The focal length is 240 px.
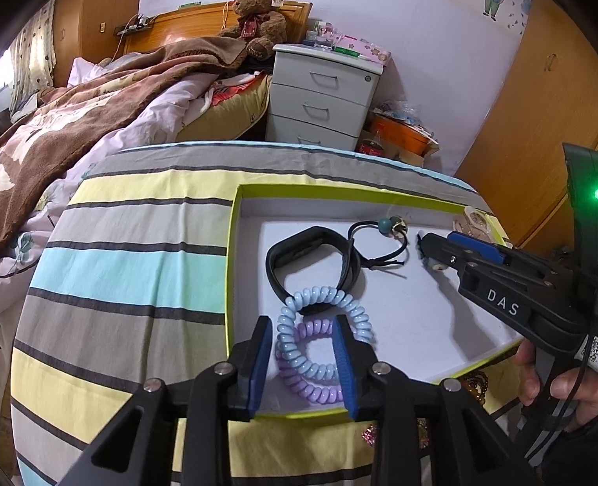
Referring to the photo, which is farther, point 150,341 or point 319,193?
point 319,193

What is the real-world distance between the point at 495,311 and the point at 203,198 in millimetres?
227

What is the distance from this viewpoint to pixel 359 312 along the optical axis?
13.2cm

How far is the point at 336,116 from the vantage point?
2.717 feet

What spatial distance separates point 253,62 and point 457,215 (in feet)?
3.223

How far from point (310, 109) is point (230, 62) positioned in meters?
0.384

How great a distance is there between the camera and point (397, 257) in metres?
0.192

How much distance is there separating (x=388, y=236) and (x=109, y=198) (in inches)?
10.86

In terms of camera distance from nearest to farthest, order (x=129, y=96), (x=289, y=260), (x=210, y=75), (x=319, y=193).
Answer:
(x=289, y=260) → (x=319, y=193) → (x=129, y=96) → (x=210, y=75)

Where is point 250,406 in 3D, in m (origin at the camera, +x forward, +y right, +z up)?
(0.061, -0.015, -0.050)

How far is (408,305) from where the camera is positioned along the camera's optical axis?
0.541 ft

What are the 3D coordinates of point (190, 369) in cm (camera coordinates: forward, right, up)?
(11.4, -6.3, -7.1)

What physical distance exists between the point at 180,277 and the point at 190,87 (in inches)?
25.99

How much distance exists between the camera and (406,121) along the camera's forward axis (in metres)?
1.017

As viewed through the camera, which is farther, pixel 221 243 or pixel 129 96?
pixel 129 96

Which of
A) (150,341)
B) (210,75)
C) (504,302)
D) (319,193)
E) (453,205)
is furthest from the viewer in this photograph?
(210,75)

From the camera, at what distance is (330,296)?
0.440 ft

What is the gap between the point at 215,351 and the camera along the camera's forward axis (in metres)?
0.125

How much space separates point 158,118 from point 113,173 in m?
0.306

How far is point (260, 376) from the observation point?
0.077m

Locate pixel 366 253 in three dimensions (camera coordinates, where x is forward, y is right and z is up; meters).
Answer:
(0.188, 0.054, -0.008)

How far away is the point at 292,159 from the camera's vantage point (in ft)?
0.852
